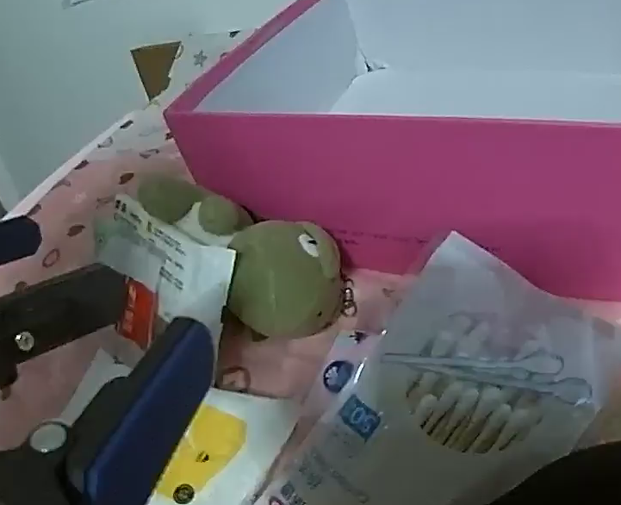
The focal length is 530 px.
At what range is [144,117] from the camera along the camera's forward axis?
1.889 feet

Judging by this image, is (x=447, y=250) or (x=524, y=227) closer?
(x=447, y=250)

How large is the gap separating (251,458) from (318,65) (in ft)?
1.065

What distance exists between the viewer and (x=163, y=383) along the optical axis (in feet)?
0.289

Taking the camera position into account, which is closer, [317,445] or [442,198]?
[317,445]

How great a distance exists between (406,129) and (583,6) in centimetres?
24.6

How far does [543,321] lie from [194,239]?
0.180m

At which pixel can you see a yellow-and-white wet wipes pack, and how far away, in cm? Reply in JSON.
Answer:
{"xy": [214, 460], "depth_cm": 23.0}

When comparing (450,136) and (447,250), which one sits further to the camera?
(450,136)

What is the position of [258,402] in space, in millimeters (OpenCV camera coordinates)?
(-27, 73, 252)

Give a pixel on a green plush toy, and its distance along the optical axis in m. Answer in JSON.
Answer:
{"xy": [280, 279], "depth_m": 0.257}

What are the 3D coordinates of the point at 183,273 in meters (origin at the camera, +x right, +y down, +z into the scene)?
(-0.065, 0.012, 0.268)

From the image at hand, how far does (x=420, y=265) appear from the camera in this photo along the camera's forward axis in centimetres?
27.9

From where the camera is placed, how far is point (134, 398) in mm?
82

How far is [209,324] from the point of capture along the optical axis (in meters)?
0.268

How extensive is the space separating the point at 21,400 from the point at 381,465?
0.250 metres

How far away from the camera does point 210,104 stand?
1.093 feet

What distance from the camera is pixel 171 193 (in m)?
0.283

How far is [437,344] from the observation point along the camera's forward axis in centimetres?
17.6
